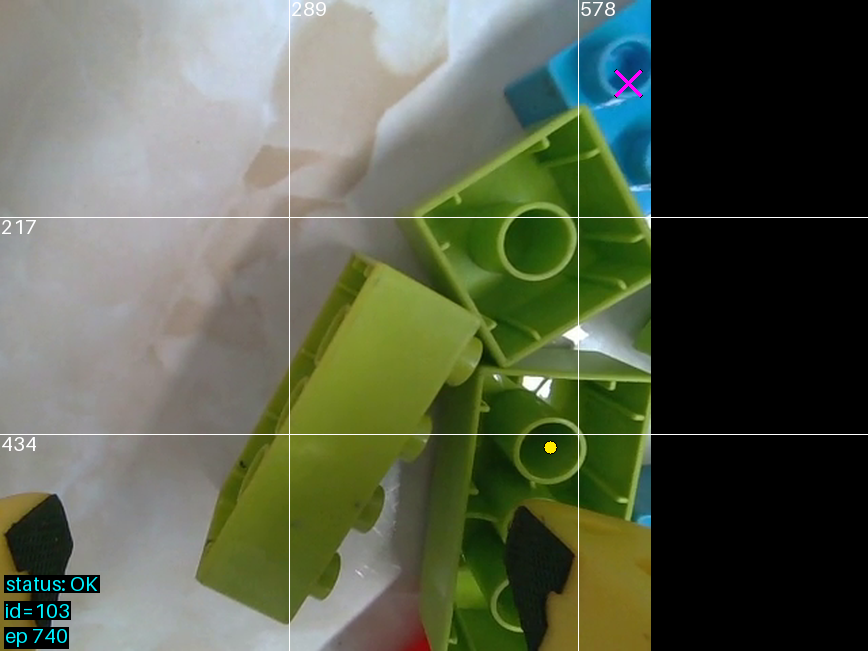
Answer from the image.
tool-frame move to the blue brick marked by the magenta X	5.5 cm right / 7.0 cm up / 2.6 cm forward
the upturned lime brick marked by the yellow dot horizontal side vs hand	right
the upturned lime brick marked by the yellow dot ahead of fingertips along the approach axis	1.3 cm
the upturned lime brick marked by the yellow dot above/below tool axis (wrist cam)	0.7 cm up
